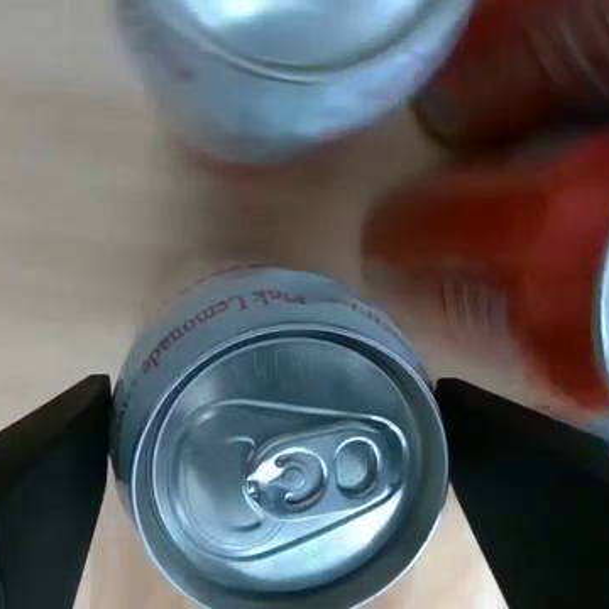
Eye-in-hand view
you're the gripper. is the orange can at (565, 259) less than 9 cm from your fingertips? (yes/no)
yes
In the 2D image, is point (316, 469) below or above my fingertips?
below
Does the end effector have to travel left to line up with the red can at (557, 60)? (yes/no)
no
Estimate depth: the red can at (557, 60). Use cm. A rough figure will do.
13 cm
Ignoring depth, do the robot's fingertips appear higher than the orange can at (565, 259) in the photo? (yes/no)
no
